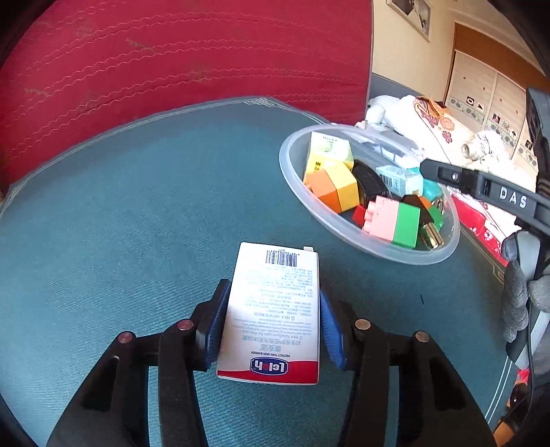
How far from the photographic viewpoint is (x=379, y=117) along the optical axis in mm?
984

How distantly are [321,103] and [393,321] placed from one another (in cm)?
88.4

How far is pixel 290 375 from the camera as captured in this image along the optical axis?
77mm

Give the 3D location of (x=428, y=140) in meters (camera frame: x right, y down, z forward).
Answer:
(0.824, -0.472, 0.804)

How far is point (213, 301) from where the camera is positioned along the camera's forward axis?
0.09 metres

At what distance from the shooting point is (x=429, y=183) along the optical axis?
0.624 feet

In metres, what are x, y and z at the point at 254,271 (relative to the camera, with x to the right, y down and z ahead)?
(-0.009, 0.021, 0.106)

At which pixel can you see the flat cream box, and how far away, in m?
(275, 309), 0.095 m

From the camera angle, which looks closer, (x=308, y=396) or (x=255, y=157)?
(x=308, y=396)

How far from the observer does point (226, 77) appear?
49.3 centimetres

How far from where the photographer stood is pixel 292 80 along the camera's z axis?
2.039 ft

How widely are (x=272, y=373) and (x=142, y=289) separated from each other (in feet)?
0.36

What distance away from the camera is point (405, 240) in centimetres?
13.0

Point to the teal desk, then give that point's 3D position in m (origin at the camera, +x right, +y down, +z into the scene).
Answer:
[138,206], at (-0.137, -0.024, 0.185)

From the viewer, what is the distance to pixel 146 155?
0.830 ft

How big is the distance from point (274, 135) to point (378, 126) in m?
0.99

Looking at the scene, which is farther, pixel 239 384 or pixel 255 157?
pixel 255 157

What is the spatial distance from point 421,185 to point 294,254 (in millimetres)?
168

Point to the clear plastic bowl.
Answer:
(292,179)

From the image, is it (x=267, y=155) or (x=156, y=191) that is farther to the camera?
(x=267, y=155)
